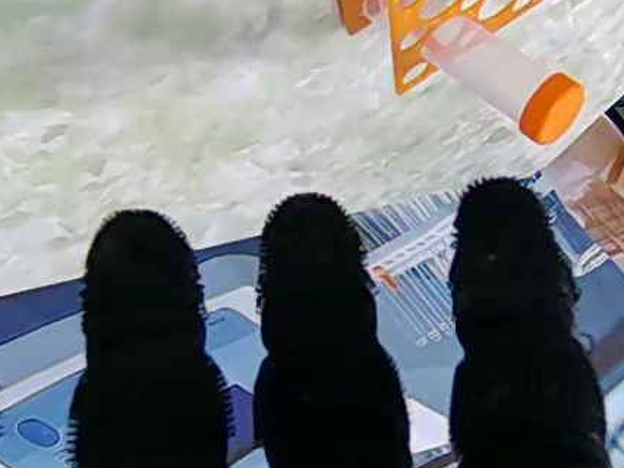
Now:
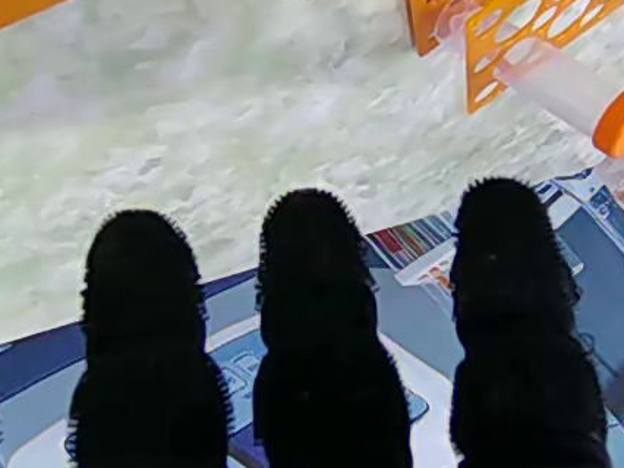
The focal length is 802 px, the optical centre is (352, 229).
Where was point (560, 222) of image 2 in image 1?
hidden
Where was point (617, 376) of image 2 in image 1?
hidden
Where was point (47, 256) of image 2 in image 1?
out of view
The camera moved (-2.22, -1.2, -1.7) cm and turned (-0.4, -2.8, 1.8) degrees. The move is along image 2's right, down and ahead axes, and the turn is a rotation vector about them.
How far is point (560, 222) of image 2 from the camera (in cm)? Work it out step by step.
In image 1: hidden, so can't triangulate
Depth ≈ 124.8 cm
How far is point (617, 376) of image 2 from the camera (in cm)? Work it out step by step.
In image 1: hidden, so can't triangulate
Depth ≈ 115.7 cm
